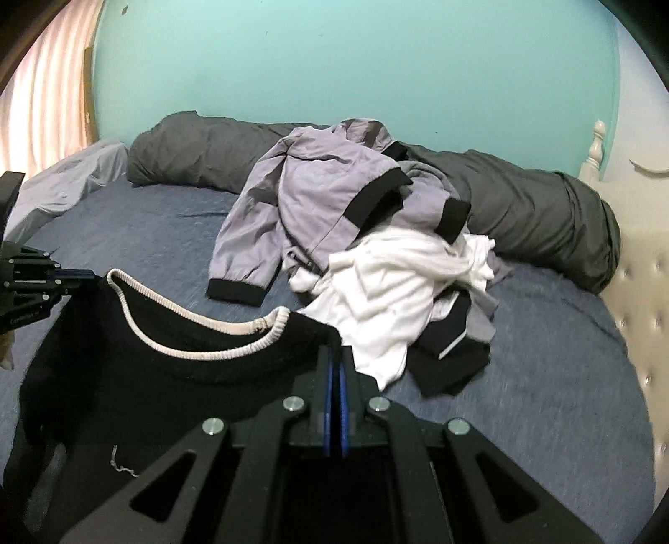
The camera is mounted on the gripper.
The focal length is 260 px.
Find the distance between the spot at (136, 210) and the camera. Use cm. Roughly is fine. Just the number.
51
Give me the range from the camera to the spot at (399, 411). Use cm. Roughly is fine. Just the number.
7
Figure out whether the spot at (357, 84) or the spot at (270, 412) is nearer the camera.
spot at (270, 412)
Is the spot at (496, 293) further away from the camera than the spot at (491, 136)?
No.
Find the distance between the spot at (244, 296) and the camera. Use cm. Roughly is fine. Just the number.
36
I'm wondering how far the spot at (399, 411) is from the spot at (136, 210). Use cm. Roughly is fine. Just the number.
74
